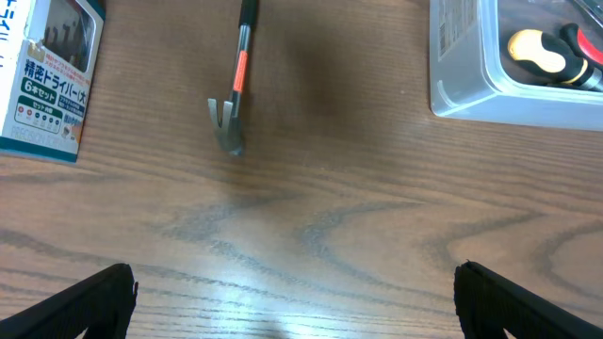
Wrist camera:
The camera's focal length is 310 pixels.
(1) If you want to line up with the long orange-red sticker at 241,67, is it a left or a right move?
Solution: Left.
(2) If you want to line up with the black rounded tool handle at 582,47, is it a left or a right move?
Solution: Right.
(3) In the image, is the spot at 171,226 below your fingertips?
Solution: No.
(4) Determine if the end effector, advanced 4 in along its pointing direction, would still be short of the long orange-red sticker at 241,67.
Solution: Yes.
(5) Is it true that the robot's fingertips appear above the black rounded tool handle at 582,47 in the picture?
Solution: No.
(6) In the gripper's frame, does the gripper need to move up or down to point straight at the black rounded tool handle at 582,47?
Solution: Up.
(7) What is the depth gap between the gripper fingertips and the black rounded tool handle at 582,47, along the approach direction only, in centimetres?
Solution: 22.8 cm.
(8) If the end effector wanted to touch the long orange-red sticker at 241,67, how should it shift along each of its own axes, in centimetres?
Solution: 4.8 cm to the left / 4.0 cm up / 17.8 cm forward.
